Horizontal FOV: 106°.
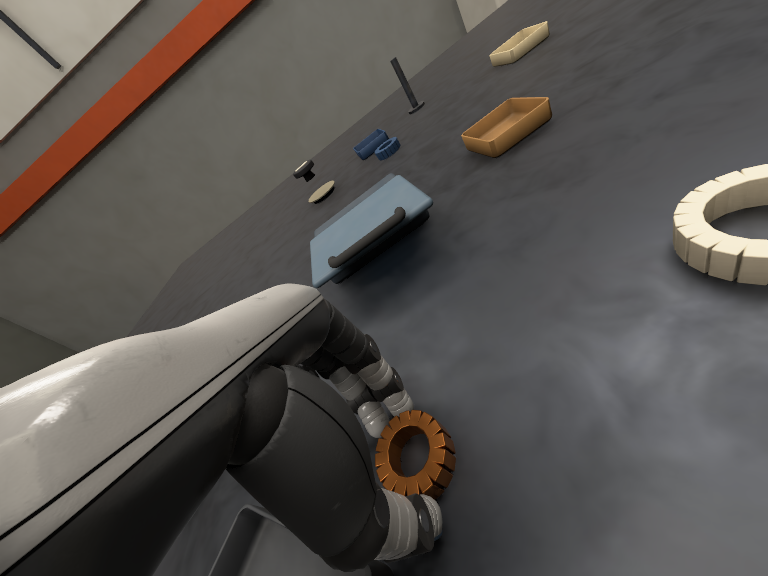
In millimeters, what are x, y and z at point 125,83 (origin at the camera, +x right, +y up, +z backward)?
(-2321, 1836, -2609)

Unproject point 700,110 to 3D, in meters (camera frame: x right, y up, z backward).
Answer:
(0.306, 0.172, -0.281)

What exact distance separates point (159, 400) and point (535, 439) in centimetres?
19.8

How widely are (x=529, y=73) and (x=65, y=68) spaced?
3.862 m

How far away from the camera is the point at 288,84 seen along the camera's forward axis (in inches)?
115.65

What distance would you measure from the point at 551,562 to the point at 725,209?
0.833 ft

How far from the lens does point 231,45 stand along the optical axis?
8.826ft

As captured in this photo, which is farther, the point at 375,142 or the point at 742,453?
the point at 375,142

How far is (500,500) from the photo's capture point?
0.563 ft

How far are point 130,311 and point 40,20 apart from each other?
290.6cm

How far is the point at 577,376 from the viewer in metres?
0.192

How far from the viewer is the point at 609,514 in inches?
5.69

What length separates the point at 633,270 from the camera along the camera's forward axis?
0.711 feet

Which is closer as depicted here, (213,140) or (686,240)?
(686,240)

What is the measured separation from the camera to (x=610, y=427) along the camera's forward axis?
16.6cm

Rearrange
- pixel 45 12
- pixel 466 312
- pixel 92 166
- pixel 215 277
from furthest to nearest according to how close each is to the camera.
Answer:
pixel 92 166, pixel 45 12, pixel 215 277, pixel 466 312

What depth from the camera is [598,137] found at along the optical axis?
1.113 ft

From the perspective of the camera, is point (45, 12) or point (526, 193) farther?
point (45, 12)

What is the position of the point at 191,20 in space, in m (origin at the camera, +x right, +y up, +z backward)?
(-1.656, 2.301, -2.499)

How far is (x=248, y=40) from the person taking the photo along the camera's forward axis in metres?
2.699

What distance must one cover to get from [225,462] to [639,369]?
220mm

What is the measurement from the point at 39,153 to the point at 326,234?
4135 mm

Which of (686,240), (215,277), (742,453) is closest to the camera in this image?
(742,453)
